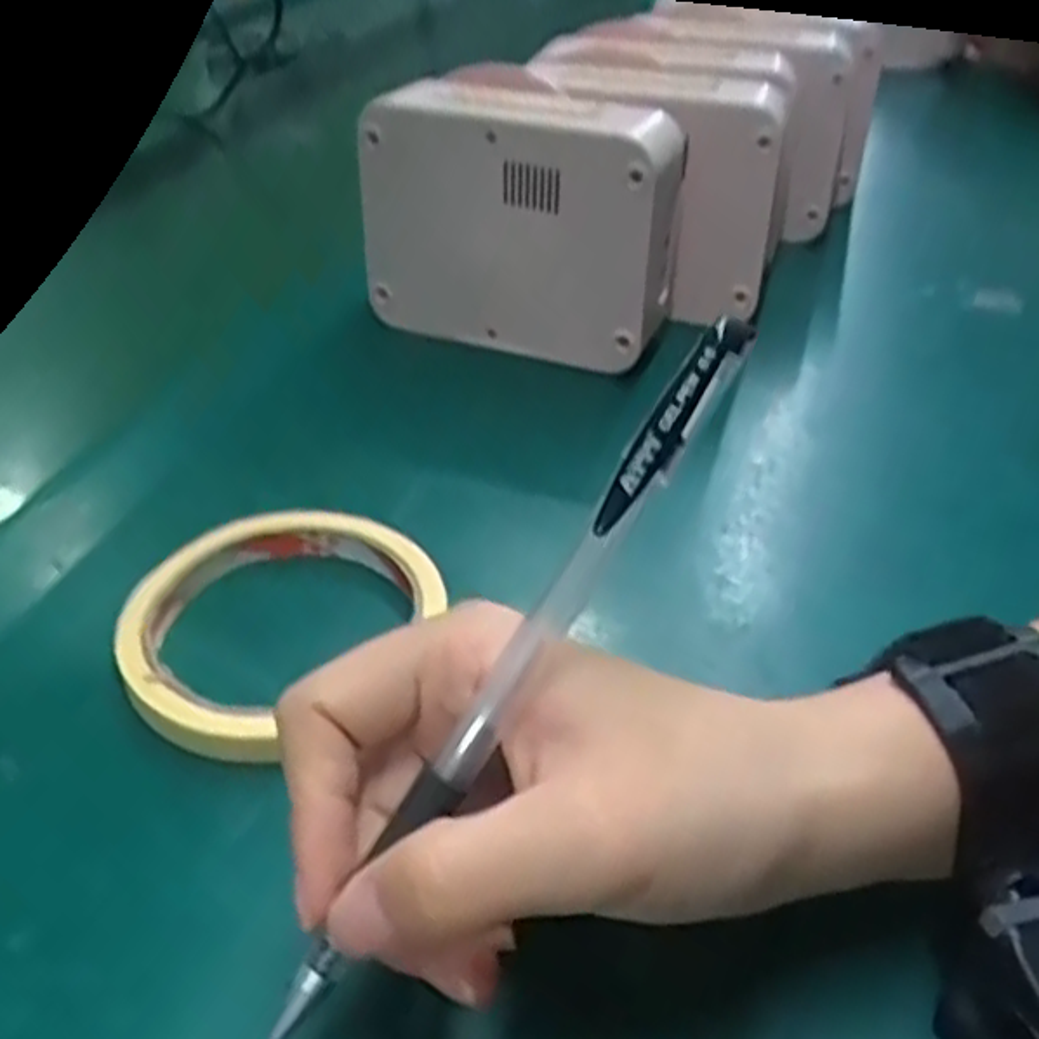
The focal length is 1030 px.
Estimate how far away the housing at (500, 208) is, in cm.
43.6
